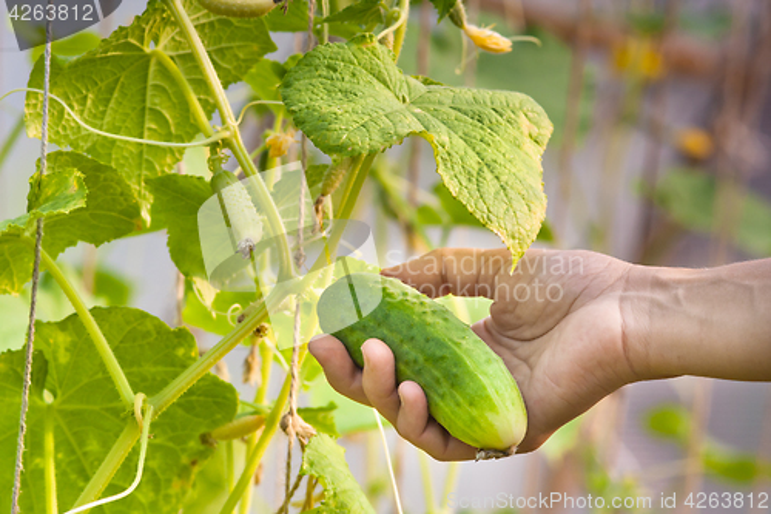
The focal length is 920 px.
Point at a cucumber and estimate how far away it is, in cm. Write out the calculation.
Location: (430, 358)
Edges: (338, 280), (523, 436)
Size in the image = sqrt((523 - 338)^2 + (436 - 280)^2) = 242 px
Real size: about 12.2 cm
Distance from the camera = focal length * real size / size in the image = 920 * 12.2 / 242 = 46.4 cm
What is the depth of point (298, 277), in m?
0.443
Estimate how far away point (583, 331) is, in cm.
50.0
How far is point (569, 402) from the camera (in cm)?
49.6
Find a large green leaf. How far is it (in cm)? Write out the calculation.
Location: (438, 114)
Edges: (296, 65), (540, 185)
Size in the image = sqrt((540 - 296)^2 + (185 - 65)^2) = 272 px
Real size: about 12.0 cm
Distance from the camera = focal length * real size / size in the image = 920 * 12.0 / 272 = 40.6 cm
